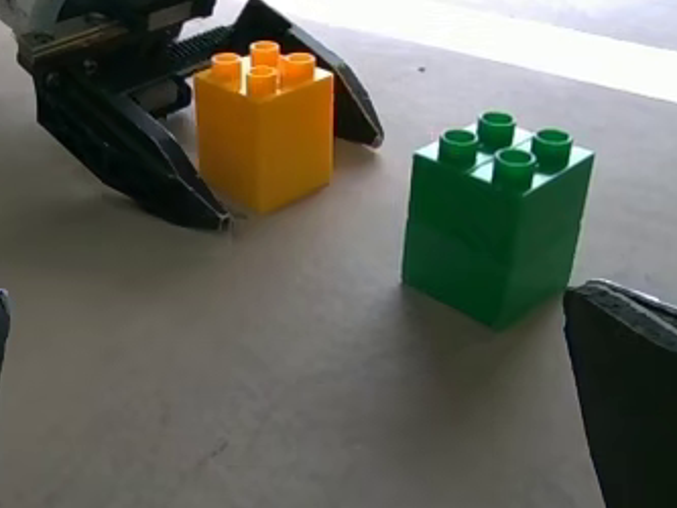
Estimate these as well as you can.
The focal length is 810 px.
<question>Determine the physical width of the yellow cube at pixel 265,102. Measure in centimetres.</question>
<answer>4 cm.</answer>
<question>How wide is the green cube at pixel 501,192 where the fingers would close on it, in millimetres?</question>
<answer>44 mm.</answer>
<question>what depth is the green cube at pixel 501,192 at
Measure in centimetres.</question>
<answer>19 cm.</answer>
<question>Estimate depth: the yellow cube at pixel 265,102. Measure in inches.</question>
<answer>10 in.</answer>
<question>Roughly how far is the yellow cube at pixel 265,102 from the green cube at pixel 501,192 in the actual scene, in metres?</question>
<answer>0.08 m.</answer>
